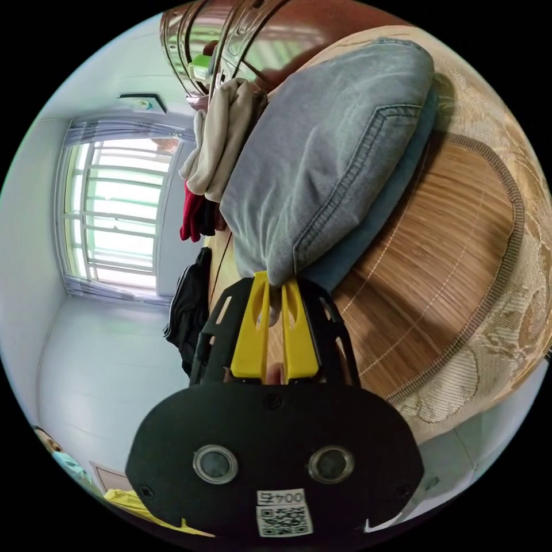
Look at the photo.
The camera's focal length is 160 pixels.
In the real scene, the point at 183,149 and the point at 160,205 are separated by 0.81 meters, point to point.
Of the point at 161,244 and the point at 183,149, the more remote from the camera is the point at 161,244.
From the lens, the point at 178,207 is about 1.82 meters away.
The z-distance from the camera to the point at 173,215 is 1.86 meters.
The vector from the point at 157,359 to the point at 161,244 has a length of 1.69 meters.
